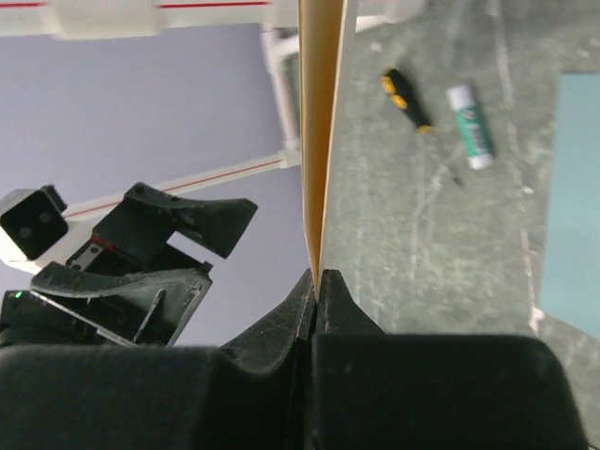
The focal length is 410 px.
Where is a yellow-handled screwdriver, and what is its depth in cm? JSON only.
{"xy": [397, 86], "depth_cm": 45.8}
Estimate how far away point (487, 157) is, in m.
0.392
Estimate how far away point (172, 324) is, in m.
0.282
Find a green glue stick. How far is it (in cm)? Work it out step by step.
Location: (460, 94)
Edge pixels: (458, 86), (484, 166)
Size in the image = sqrt((484 - 458)^2 + (166 - 86)^2) = 84 px
Actual size: about 8.1 cm
Depth = focal length * actual size / size in the image = 410 * 8.1 / 84 = 39.5 cm
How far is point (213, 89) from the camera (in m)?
0.744
